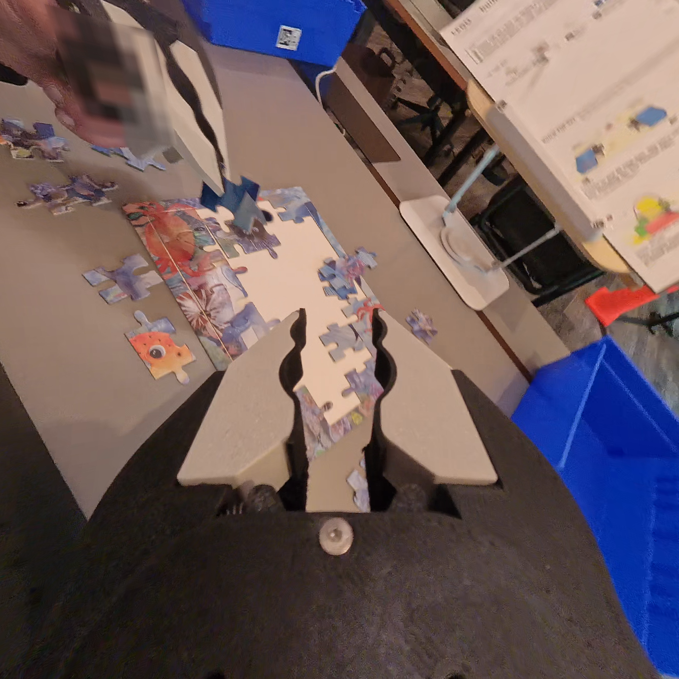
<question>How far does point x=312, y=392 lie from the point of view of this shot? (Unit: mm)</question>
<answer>284</answer>
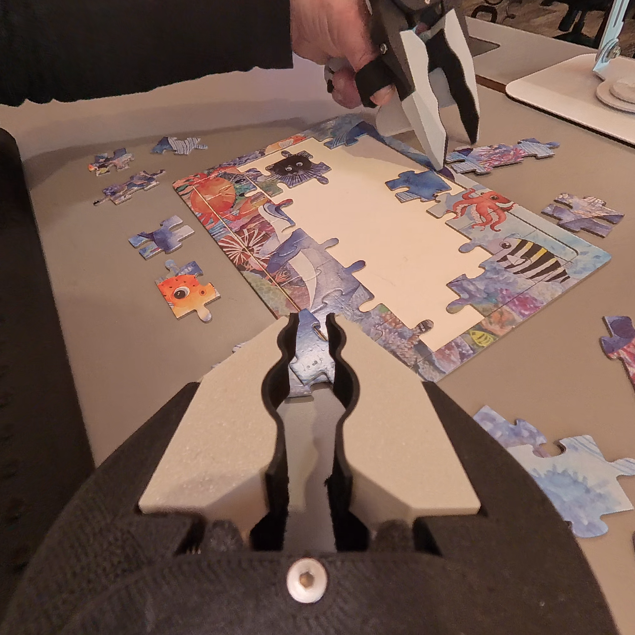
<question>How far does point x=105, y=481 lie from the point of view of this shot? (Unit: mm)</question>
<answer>63</answer>
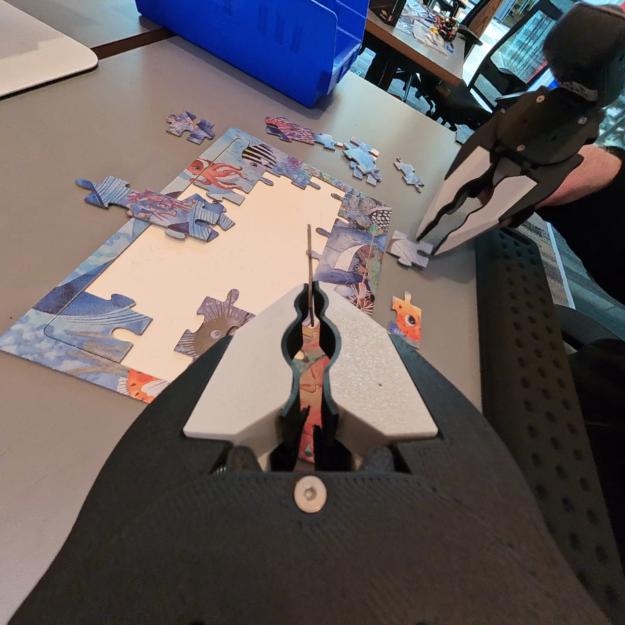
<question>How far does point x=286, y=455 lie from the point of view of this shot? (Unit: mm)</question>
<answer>166</answer>
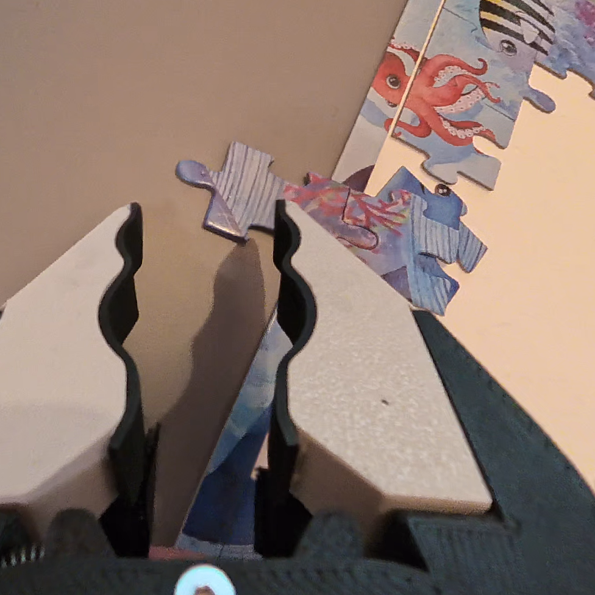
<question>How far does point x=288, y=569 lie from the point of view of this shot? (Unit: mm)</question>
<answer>55</answer>
